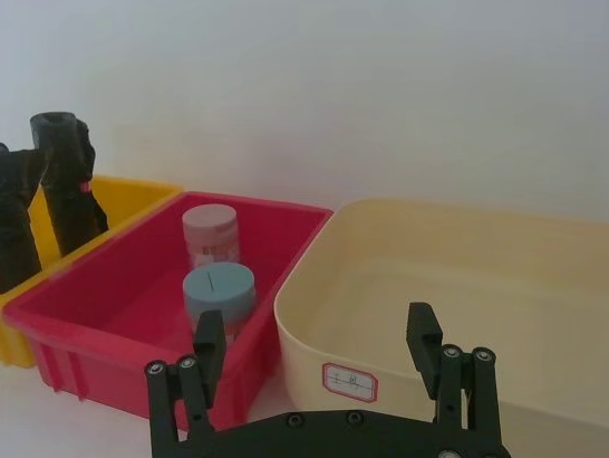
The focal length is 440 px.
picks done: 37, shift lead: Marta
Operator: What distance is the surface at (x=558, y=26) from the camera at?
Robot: Roughly 38.3 cm
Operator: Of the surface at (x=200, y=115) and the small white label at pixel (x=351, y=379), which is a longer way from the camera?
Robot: The surface at (x=200, y=115)
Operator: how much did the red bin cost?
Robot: Can't tell from the photo.
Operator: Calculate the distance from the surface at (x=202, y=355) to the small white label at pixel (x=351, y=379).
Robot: Roughly 11.5 cm
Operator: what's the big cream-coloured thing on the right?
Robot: It's an open plastic bin with rounded corners.
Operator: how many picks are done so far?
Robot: 37 picks are done so far.
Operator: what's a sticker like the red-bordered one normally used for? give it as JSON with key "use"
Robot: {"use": "labelling or identifying a container"}
